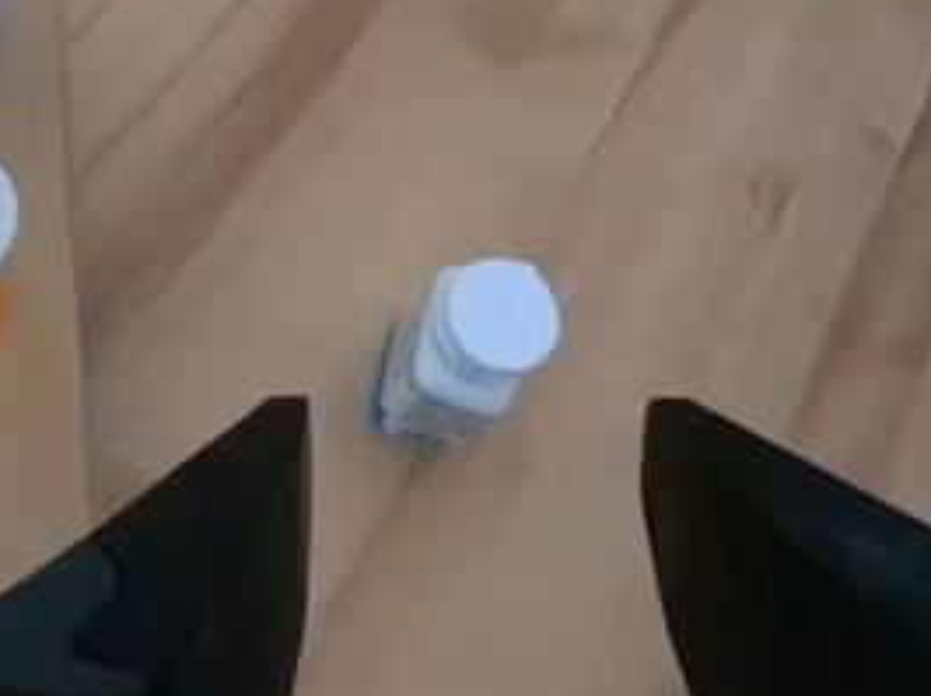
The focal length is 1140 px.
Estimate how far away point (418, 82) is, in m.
0.494
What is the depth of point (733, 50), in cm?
56.0
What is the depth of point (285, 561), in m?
0.090
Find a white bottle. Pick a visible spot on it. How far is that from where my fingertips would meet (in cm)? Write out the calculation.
Where the fingertips would meet: at (494, 460), depth ≈ 11.0 cm
White bottle: at (477, 337), depth ≈ 36.0 cm
Forward = object depth - fingertip depth = 36.0 - 11.0 = 25.0 cm
Right of the fingertips ≈ 1.8 cm
Down from the fingertips ≈ 0.5 cm
Straight-line distance = sqrt(forward^2 + right^2 + down^2) = sqrt(25.0^2 + 1.8^2 + 0.5^2) = 25.1 cm
